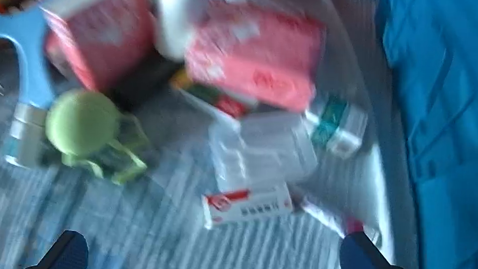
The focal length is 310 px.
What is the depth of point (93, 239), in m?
0.24
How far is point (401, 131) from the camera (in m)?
0.29
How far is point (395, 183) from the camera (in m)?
0.27
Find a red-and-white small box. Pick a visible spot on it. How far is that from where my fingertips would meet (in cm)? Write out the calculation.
Where the fingertips would meet: pixel (219, 225), depth ~ 12.9 cm
Red-and-white small box: pixel (243, 205), depth ~ 24.8 cm
Forward = object depth - fingertip depth = 24.8 - 12.9 = 11.9 cm
Right of the fingertips ~ 2.1 cm
Down from the fingertips ~ 1.6 cm
Distance = sqrt(forward**2 + right**2 + down**2) = sqrt(11.9**2 + 2.1**2 + 1.6**2) = 12.2 cm
